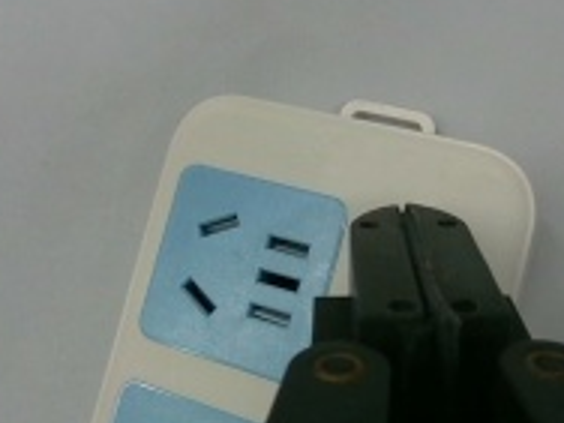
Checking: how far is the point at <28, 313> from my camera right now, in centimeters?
17.1 cm.
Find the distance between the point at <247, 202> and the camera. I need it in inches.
4.8 in.
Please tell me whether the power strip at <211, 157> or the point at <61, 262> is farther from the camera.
The point at <61, 262>.
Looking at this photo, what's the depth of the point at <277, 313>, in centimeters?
11.7 cm.
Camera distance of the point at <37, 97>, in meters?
0.181 m.
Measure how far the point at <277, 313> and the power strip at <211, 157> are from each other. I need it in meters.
0.032 m.
